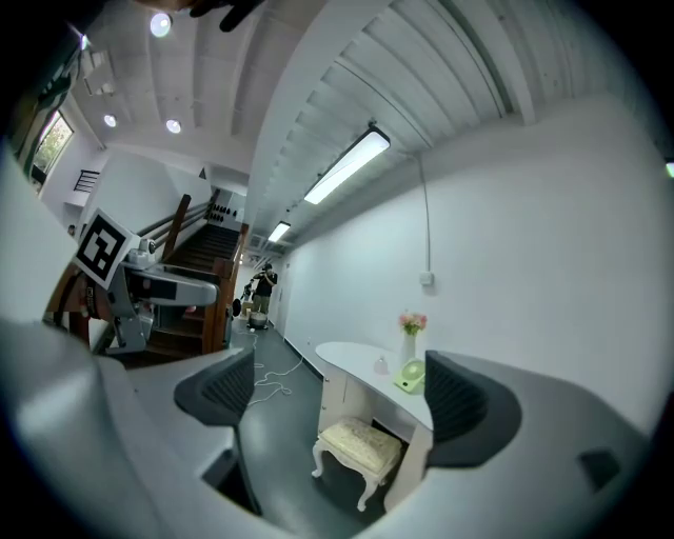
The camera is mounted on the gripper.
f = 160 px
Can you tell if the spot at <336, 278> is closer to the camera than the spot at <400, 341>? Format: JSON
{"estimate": false}
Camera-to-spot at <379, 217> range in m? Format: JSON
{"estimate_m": 1.60}
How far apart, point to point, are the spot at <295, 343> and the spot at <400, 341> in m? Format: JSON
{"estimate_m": 2.23}
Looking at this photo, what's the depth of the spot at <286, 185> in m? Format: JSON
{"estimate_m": 2.07}
